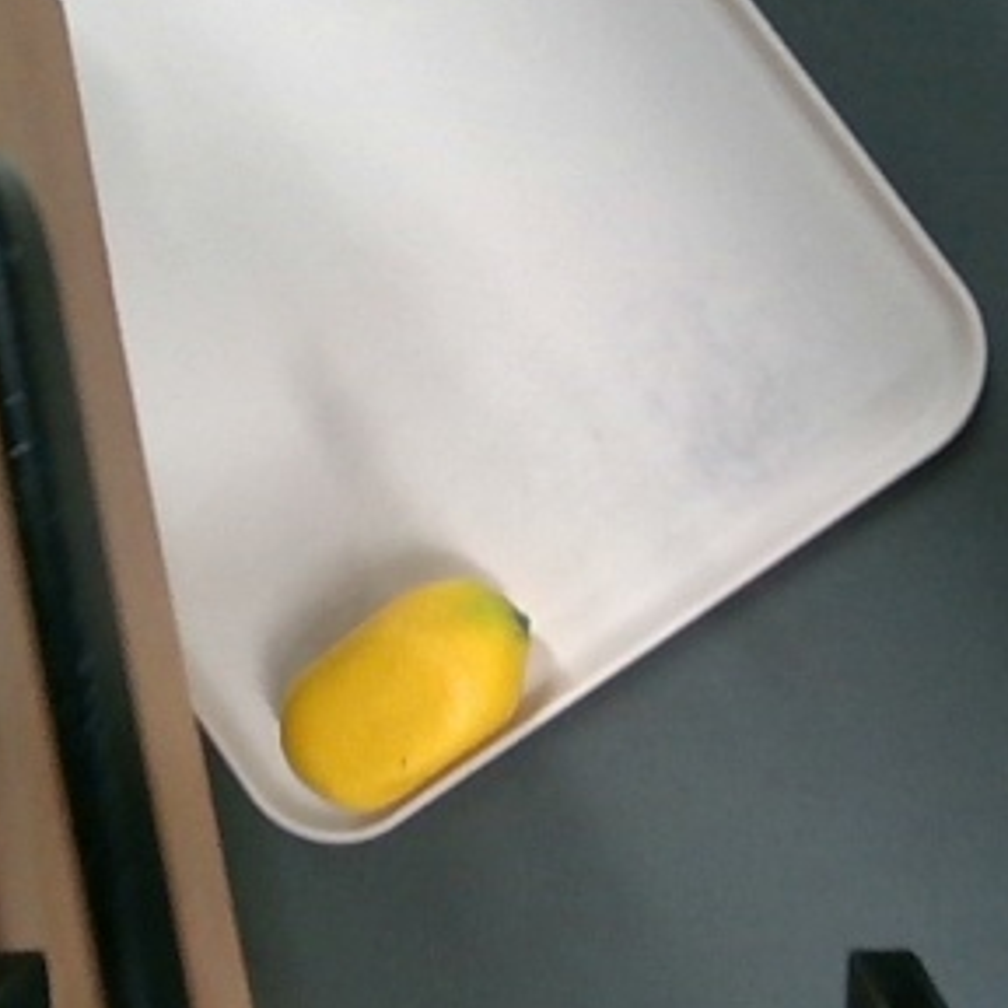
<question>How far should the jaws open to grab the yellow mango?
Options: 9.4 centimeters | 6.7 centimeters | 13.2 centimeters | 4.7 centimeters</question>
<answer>4.7 centimeters</answer>
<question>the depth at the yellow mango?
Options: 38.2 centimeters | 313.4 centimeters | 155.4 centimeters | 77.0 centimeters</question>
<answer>38.2 centimeters</answer>
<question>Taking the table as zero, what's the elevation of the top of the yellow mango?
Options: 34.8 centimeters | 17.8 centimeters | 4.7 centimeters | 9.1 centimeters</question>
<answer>4.7 centimeters</answer>
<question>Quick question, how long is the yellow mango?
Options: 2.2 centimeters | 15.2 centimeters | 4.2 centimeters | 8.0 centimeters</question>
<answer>8.0 centimeters</answer>
